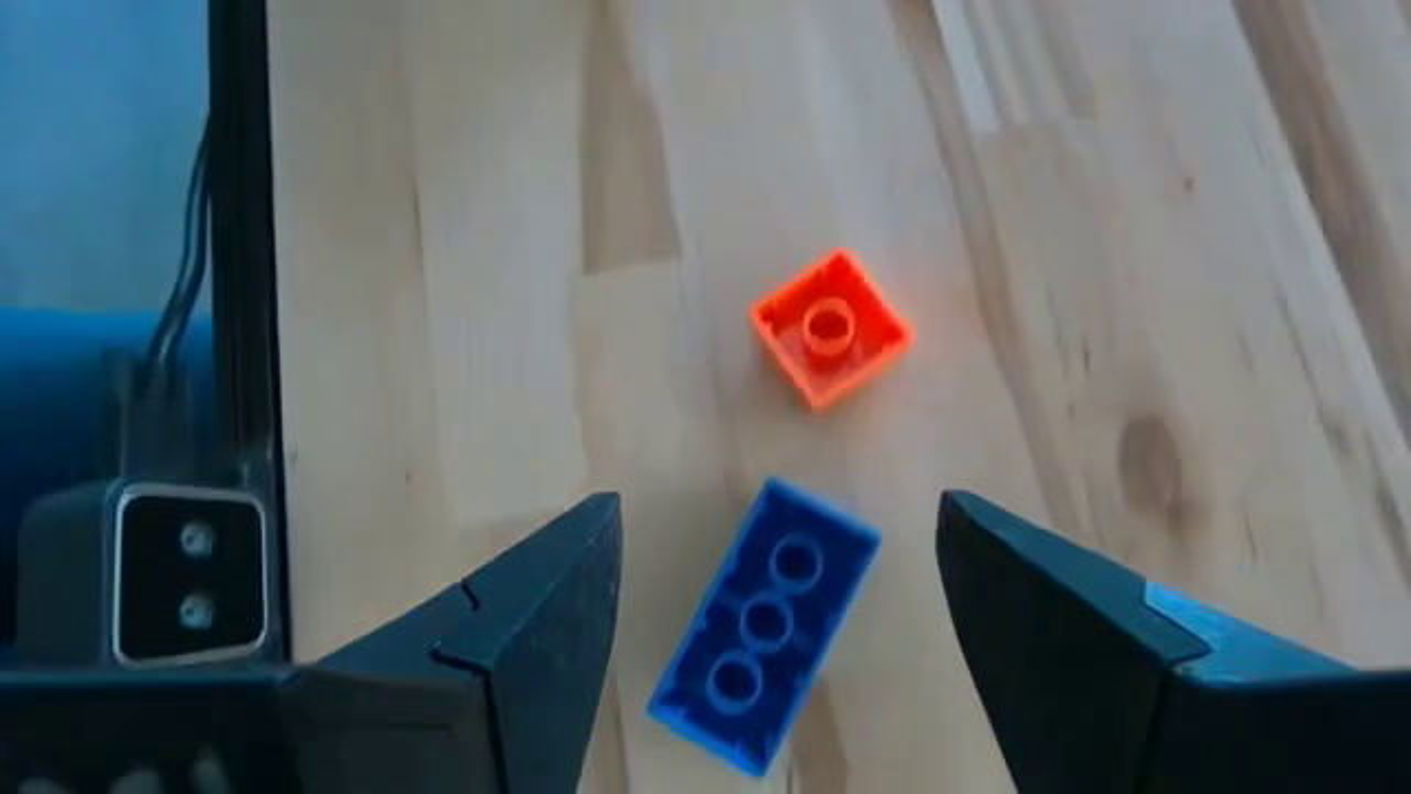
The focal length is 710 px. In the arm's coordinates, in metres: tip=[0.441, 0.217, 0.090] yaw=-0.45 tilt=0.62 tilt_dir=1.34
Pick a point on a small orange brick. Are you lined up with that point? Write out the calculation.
Small orange brick: pixel (832, 329)
Spot straight below the gripper: (806, 541)
Offset right in the picture: about 0.008 m
Offset up in the picture: about 0.055 m
Picture right, in the arm's axes = (cos(yaw), sin(yaw)) = (cos(-0.45), sin(-0.45)) = (0.900, -0.435)
Picture up, in the arm's axes = (-sin(yaw), cos(yaw)) = (0.435, 0.900)
Move = offset right * picture right + offset up * picture up = 0.008 * (0.900, -0.435) + 0.055 * (0.435, 0.900) = (0.031, 0.046) m
Goal = tip + move = (0.441, 0.217) + (0.031, 0.046) = (0.472, 0.263) m
Length of the move = sqrt(0.031^2 + 0.046^2) = 0.055 m
Lined up (within 0.02 m)? 0.055 >= 0.02, so no
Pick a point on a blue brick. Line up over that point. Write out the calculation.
Blue brick: pixel (770, 625)
Spot straight below the gripper: (806, 541)
Offset right in the picture: about -0.009 m
Offset up in the picture: about -0.020 m
Picture right, in the arm's axes = (cos(yaw), sin(yaw)) = (cos(-0.45), sin(-0.45)) = (0.900, -0.435)
Picture up, in the arm's axes = (-sin(yaw), cos(yaw)) = (0.435, 0.900)
Move = offset right * picture right + offset up * picture up = -0.009 * (0.900, -0.435) + (-0.020) * (0.435, 0.900) = (-0.017, -0.014) m
Goal = tip + move = (0.441, 0.217) + (-0.017, -0.014) = (0.424, 0.203) m
Length of the move = sqrt((-0.017)^2 + (-0.014)^2) = 0.022 m
Lined up to begin with (within 0.02 m)? 0.022 >= 0.02, so no
